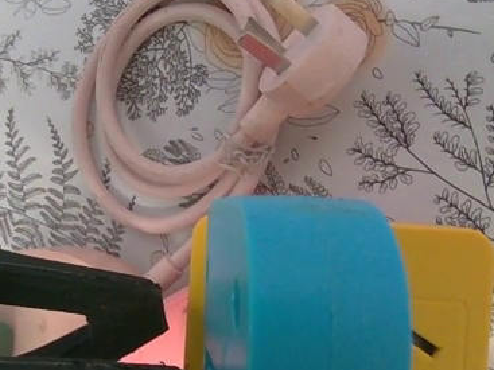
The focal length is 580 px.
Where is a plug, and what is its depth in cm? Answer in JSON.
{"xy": [311, 62], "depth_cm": 17.8}
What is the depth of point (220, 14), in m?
0.227
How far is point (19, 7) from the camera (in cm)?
30.0
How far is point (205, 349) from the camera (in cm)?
11.2
